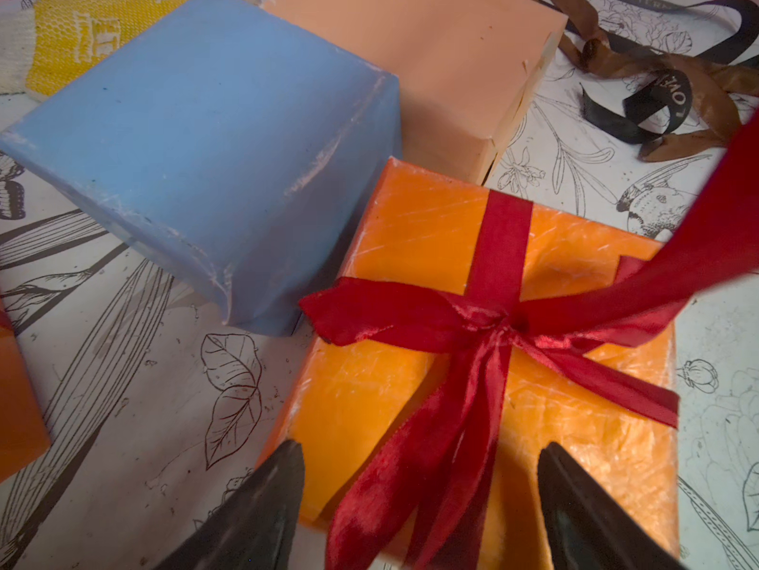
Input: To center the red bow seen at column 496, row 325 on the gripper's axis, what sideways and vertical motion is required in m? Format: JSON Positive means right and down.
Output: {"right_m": 0.024, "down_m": -0.028}
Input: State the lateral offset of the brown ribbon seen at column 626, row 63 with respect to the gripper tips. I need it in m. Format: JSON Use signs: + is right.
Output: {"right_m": 0.179}
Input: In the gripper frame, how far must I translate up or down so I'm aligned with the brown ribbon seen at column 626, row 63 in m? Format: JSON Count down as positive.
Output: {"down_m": -0.118}
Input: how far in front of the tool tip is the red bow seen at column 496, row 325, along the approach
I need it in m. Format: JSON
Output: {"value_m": 0.025}
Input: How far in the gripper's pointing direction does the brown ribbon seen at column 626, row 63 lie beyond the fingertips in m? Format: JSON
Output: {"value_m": 0.269}
